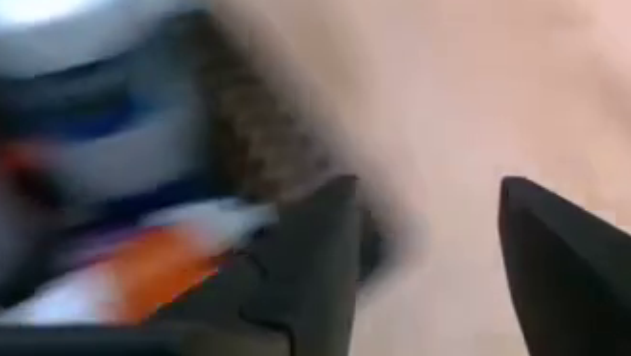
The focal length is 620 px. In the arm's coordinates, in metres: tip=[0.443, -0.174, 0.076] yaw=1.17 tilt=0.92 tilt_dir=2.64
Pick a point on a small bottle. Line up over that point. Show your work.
Small bottle: at (117, 289)
Going straight down, the gripper lands at: (378, 315)
Error right in the picture ≈ -0.063 m
Error up in the picture ≈ -0.004 m
Picture right, in the arm's axes = (cos(yaw), sin(yaw)) = (cos(1.17), sin(1.17)) = (0.390, 0.921)
Picture up, in the arm's axes = (-sin(yaw), cos(yaw)) = (-0.921, 0.390)
Move = error right × picture right + error up × picture up = -0.063 × (0.390, 0.921) + (-0.004) × (-0.921, 0.390) = (-0.021, -0.060) m
Goal = tip + move = (0.443, -0.174) + (-0.021, -0.060) = (0.422, -0.234) m
Distance to move = √((-0.021)² + (-0.060)²) = 0.064 m
Already lined up (within 0.02 m)? 0.064 ≥ 0.02, so no
